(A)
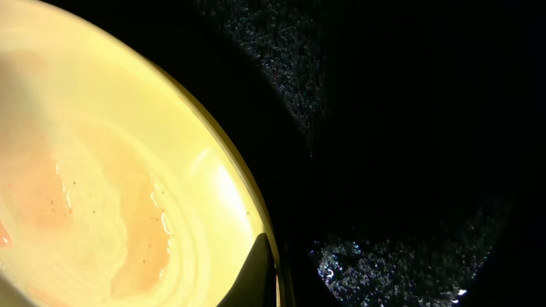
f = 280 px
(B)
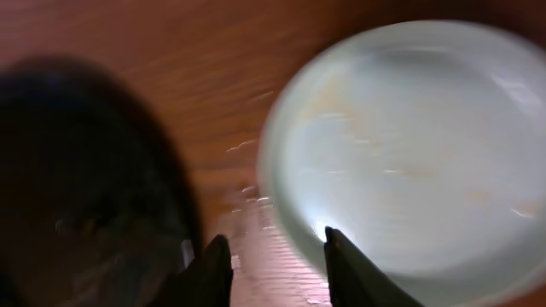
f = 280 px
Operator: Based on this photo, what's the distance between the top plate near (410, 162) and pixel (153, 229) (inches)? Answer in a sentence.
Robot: From the top plate near (410, 162) to pixel (153, 229) it is 9.5in.
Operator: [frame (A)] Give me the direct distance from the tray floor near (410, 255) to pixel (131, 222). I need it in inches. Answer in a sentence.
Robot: distance from the tray floor near (410, 255) to pixel (131, 222) is roughly 4.1in
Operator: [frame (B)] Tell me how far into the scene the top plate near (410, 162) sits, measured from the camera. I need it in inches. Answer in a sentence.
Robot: The scene depth at the top plate near (410, 162) is 7.6in.
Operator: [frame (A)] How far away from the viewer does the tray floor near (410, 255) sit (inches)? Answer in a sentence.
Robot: From where the picture was taken, the tray floor near (410, 255) is about 3.5in away.
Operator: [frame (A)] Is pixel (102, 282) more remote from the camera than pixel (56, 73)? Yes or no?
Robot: Yes.
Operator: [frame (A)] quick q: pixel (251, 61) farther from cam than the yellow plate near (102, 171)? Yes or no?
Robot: No.
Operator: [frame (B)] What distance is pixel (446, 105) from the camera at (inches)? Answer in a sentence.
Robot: The scene depth at pixel (446, 105) is 7.1in.
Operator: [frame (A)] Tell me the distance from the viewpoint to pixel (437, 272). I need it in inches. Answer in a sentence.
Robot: Pixel (437, 272) sits 3.5in from the camera.
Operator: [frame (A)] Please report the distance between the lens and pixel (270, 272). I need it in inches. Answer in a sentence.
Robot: Pixel (270, 272) lies at roughly 2.7in from the camera.
